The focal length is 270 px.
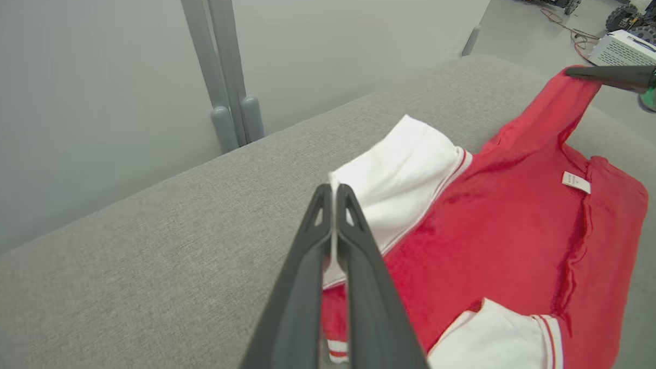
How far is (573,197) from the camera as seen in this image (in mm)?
317

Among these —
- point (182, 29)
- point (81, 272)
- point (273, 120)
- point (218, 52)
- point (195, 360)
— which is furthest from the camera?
point (273, 120)

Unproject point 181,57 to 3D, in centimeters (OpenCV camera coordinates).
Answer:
(-25.3, -21.9, 44.0)

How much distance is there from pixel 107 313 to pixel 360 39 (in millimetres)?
721

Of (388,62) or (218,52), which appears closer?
(218,52)

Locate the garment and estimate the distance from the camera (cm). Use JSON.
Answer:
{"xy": [490, 237], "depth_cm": 27.1}

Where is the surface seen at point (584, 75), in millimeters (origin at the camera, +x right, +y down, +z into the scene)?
(301, -128, 298)

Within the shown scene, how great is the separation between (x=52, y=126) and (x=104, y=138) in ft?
0.242

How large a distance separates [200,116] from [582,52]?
7.447ft

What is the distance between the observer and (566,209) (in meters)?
0.303

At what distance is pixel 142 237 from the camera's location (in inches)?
9.59

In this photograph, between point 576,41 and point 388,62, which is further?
point 576,41

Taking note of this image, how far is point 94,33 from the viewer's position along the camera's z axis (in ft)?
1.131

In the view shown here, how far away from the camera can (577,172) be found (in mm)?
346

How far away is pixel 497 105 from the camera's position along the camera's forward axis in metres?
0.428

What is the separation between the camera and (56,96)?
36.4 cm

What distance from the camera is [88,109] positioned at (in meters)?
0.404

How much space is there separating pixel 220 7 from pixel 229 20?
27 mm
